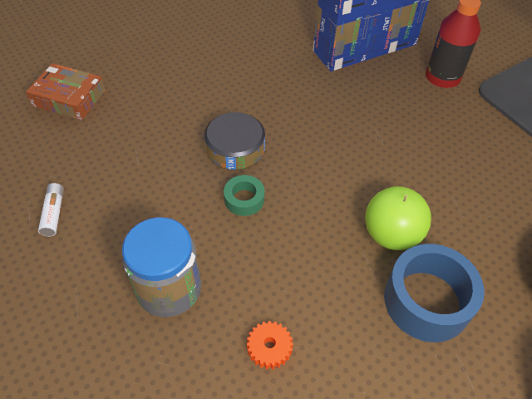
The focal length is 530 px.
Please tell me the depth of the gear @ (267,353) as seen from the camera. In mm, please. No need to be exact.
578 mm
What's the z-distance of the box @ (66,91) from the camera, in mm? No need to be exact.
794 mm
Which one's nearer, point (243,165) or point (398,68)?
point (243,165)
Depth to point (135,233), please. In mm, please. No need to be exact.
564 mm
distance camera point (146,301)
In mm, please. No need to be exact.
584 mm
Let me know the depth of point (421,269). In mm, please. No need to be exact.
648 mm
